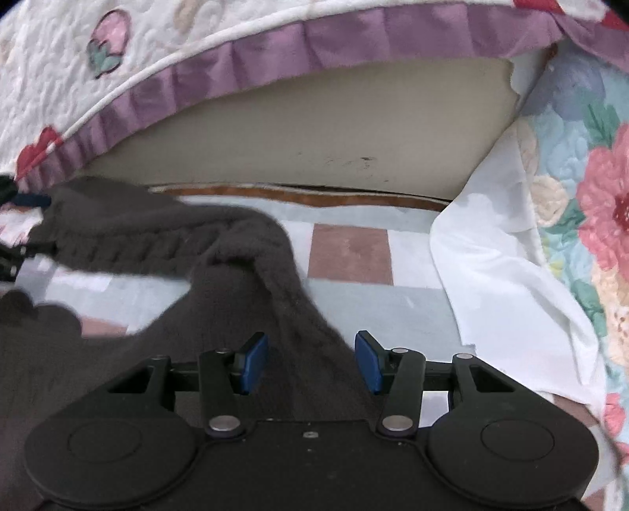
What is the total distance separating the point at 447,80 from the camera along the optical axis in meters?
0.200

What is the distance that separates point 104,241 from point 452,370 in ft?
0.969

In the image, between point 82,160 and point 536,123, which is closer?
point 536,123

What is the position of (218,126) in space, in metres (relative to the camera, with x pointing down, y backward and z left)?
(-0.146, -0.259, 0.091)

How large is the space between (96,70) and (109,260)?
0.210 meters

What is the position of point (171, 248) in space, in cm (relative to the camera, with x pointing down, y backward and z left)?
(-2.1, -22.5, 11.5)

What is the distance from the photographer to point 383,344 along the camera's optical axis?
0.656 feet

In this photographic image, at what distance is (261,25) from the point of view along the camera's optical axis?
0.165 metres

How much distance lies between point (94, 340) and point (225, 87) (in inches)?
8.87

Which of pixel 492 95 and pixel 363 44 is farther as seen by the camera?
pixel 492 95

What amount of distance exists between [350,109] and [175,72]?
16.5 cm

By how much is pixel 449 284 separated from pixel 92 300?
1.039 ft

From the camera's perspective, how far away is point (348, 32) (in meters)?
0.159

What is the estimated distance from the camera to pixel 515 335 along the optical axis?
196 millimetres

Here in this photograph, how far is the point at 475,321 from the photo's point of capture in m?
0.206

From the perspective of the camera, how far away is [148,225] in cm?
22.8

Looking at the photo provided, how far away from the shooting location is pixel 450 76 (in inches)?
7.75

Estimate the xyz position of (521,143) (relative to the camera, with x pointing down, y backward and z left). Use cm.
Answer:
(-12.4, -20.7, -20.1)

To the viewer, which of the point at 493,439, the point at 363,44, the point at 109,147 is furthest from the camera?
the point at 109,147

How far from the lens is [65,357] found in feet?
0.513

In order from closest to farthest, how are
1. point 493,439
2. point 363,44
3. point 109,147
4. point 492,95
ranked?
1. point 493,439
2. point 363,44
3. point 492,95
4. point 109,147

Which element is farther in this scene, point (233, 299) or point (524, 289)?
point (524, 289)

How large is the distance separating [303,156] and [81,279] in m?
0.261
